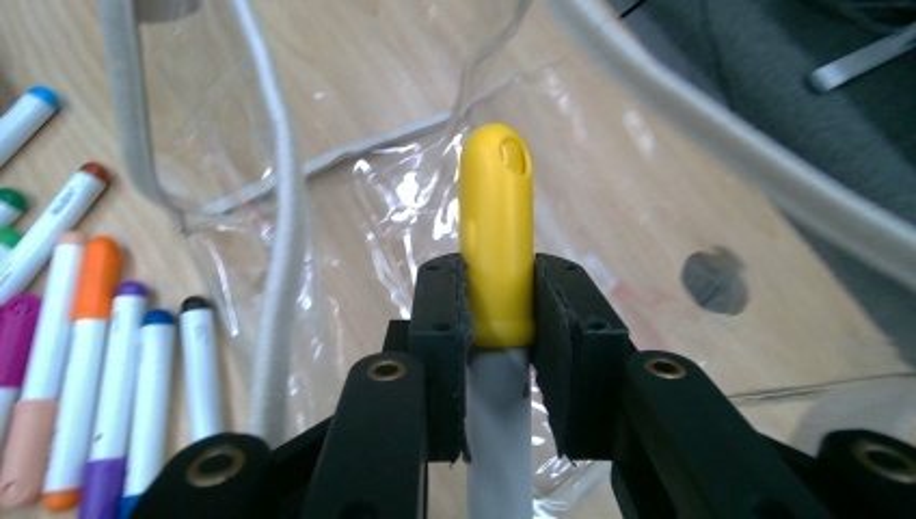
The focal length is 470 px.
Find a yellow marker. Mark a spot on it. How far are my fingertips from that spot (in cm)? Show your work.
Where the fingertips would meet: pixel (494, 287), depth: about 11.2 cm
Yellow marker: pixel (493, 180), depth: about 11.4 cm
Forward = object depth - fingertip depth = 11.4 - 11.2 = 0.2 cm
Right of the fingertips: about 0.0 cm
Down from the fingertips: about -2.6 cm
Total distance = sqrt(forward^2 + right^2 + down^2) = sqrt(0.2^2 + 0.0^2 + (-2.6)^2) = 2.6 cm
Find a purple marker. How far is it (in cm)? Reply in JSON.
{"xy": [106, 468], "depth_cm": 21.8}
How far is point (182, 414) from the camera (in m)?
0.24
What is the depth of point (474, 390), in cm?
10.3
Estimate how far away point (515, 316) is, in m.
0.10
